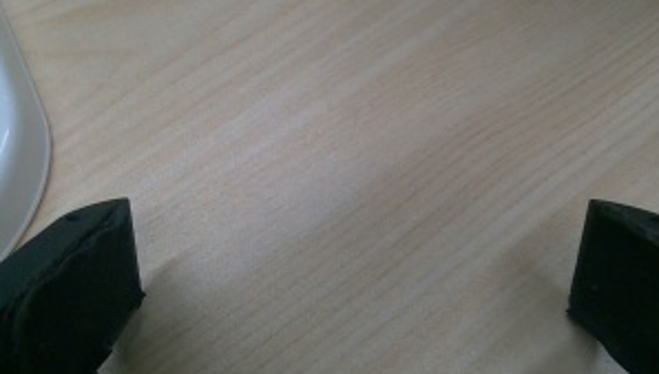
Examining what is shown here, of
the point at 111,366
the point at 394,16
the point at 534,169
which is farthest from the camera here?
the point at 394,16

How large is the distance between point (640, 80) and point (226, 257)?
11.5cm

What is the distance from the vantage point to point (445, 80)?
0.13 meters

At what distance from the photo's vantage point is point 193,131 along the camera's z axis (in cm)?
11.9

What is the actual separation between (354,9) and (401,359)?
96 mm

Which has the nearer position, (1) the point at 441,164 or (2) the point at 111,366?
(2) the point at 111,366

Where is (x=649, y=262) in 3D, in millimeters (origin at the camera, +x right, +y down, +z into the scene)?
(46, 11, 70)

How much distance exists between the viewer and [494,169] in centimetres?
11.6

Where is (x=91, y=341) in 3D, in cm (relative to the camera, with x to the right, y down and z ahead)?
(-3.7, 2.4, 7.3)

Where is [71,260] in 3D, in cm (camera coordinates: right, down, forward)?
(-3.8, 1.1, 6.9)

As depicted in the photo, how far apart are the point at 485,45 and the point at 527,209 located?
0.05m

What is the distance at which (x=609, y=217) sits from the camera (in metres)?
0.08

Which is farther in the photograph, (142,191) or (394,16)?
(394,16)

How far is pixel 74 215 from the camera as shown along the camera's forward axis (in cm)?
8.0

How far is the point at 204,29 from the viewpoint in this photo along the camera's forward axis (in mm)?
134

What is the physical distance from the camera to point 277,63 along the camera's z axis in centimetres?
12.9

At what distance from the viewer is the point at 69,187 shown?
112 mm

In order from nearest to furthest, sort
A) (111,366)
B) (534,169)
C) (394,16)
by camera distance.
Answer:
1. (111,366)
2. (534,169)
3. (394,16)

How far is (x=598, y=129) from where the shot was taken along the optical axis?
0.12 m

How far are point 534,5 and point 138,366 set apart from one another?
0.14 m

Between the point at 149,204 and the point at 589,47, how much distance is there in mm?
123

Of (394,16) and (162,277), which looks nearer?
(162,277)
